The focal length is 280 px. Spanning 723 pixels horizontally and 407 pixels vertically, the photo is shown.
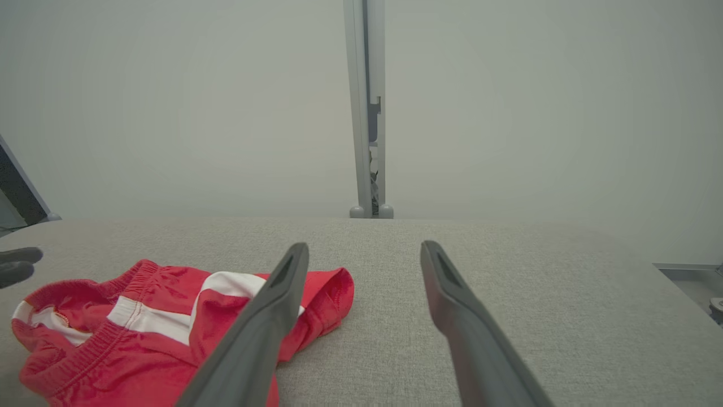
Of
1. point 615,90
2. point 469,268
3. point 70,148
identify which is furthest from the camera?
point 70,148

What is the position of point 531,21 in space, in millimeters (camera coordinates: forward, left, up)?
(499, -319, 381)

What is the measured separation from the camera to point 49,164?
73.4 centimetres

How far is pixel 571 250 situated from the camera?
34.4cm

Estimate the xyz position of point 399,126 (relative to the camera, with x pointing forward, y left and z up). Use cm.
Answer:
(62.8, -8.7, 22.4)

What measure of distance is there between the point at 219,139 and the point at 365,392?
0.67 m

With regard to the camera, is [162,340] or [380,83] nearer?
[162,340]

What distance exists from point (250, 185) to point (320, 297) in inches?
22.91

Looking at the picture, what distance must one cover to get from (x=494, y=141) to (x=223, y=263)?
0.59 metres

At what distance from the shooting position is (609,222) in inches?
26.63

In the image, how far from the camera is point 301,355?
0.732 feet

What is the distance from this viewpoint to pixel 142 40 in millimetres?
572

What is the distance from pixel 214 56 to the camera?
579mm

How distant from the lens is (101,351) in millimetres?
184

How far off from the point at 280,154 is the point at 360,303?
517mm

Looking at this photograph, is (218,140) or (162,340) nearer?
(162,340)

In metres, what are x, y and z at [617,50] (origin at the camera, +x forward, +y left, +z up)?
(0.503, -0.493, 0.336)

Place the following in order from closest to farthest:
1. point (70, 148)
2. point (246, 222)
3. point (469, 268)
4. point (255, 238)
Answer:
point (469, 268), point (255, 238), point (246, 222), point (70, 148)

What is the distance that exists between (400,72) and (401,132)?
0.12 m

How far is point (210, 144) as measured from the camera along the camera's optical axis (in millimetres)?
678

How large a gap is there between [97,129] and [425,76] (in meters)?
0.81

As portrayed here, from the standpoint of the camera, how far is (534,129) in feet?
1.95
